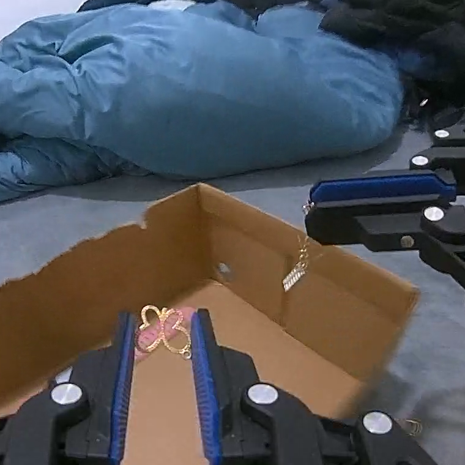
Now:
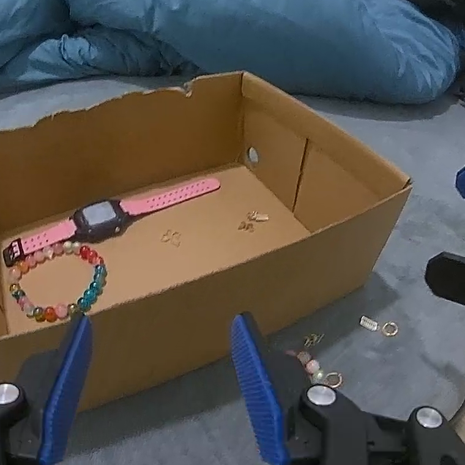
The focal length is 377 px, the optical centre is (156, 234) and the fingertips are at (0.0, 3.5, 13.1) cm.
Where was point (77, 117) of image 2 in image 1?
[26, 283]
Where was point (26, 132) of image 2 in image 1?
out of view
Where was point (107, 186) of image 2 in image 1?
[76, 342]
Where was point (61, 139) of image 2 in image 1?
[13, 309]
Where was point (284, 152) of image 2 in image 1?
[261, 267]
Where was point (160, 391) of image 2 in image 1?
out of view
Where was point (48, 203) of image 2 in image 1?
[16, 373]
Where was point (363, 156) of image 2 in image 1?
[359, 272]
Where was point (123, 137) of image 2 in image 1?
[82, 290]
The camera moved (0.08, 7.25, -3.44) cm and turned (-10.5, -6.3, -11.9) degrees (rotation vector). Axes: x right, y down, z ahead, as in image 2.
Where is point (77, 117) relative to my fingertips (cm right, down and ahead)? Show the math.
Match in image 1: (26, 283)
Lens distortion: too large to triangulate
Depth ≈ 32.0 cm
Right of the camera ≈ -7.1 cm
Down from the camera ≈ -10.4 cm
From the fingertips = (right, down, depth) - fingertips = (-7.1, -10.4, 32.0) - (0.0, 3.5, 13.1) = (-7.1, -13.9, 18.9) cm
If I closed now, would that point be between the fingertips? no
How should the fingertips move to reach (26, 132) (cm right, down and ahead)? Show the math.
Match in image 1: out of view, so can't triangulate
Depth ≈ 30.8 cm
Right of the camera ≈ -11.5 cm
Down from the camera ≈ -9.0 cm
From the fingertips = (right, down, depth) - fingertips = (-11.5, -9.0, 30.8) - (0.0, 3.5, 13.1) = (-11.5, -12.5, 17.7) cm
If I closed now, would that point be between the fingertips? no
